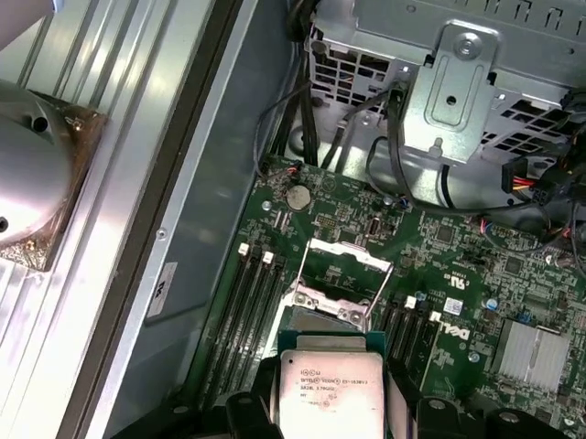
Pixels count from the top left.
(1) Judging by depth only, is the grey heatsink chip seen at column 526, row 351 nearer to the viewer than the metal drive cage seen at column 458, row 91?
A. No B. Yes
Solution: A
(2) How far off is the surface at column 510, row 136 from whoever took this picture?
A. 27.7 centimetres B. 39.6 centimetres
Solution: A
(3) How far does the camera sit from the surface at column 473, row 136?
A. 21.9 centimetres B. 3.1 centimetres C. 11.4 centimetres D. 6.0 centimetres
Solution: A
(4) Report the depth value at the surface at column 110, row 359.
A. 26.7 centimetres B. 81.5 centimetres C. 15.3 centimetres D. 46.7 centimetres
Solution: C
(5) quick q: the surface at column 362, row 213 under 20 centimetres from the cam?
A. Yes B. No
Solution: B
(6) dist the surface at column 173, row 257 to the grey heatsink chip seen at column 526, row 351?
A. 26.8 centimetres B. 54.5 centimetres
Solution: A
